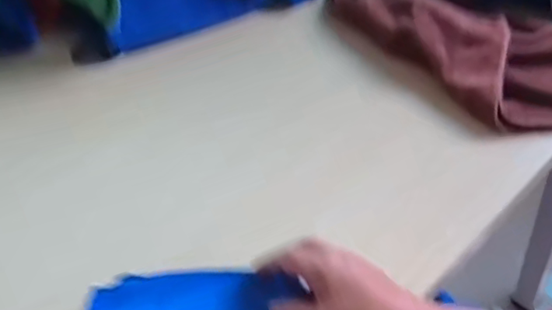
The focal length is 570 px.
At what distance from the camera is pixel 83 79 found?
0.806m

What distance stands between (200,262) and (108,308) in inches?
13.21

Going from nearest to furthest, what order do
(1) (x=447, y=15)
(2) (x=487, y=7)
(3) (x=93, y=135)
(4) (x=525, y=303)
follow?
(1) (x=447, y=15) → (2) (x=487, y=7) → (3) (x=93, y=135) → (4) (x=525, y=303)

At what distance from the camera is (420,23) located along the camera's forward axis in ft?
2.096

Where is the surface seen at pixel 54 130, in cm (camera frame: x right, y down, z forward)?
(-26.8, -2.6, 79.4)

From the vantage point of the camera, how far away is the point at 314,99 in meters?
0.798

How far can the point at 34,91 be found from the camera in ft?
2.662

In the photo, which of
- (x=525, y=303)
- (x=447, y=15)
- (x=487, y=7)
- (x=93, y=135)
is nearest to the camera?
(x=447, y=15)

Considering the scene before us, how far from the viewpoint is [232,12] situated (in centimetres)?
78.8

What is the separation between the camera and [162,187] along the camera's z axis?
816mm

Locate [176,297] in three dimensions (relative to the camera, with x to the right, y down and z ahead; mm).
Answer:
(-78, 116, 473)

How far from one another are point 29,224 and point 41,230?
1.4cm

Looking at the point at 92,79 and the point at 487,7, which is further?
the point at 92,79

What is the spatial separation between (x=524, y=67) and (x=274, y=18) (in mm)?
331

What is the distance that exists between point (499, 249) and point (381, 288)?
942mm

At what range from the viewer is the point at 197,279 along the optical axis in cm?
48.8

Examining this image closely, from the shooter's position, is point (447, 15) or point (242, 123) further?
point (242, 123)

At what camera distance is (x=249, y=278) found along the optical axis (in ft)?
1.527

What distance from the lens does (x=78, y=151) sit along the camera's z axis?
0.791m

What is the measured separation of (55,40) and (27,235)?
253 mm

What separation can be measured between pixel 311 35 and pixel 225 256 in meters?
0.323

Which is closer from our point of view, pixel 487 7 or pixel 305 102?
pixel 487 7

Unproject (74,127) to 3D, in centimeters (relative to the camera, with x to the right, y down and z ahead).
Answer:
(-24.6, -2.9, 79.6)
